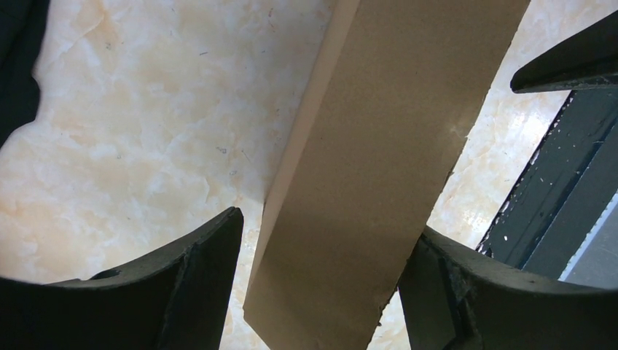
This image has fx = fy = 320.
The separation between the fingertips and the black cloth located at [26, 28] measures 303 mm.
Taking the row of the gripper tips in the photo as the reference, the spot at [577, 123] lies above it.
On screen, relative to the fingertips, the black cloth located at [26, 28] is higher.
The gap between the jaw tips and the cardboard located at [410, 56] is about 80 mm.
